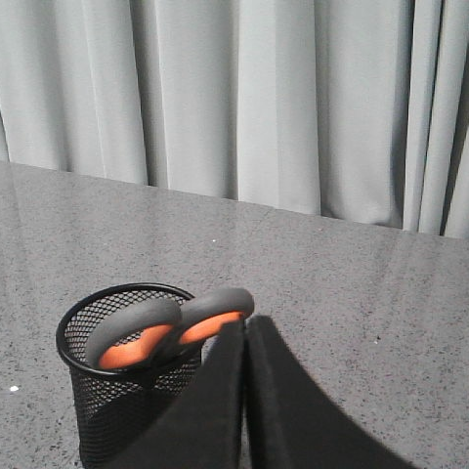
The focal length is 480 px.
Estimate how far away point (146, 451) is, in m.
0.06
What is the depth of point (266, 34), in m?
0.63
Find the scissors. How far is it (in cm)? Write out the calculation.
Position in the image: (169, 322)
Edge pixels: (85, 348), (253, 309)
Apparent size = sqrt((253 - 85)^2 + (348 - 309)^2) = 172 px
Physical size: about 7.5 cm
Depth = focal length * physical size / apparent size = 480 * 7.5 / 172 = 20.9 cm
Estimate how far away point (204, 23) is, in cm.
65.9
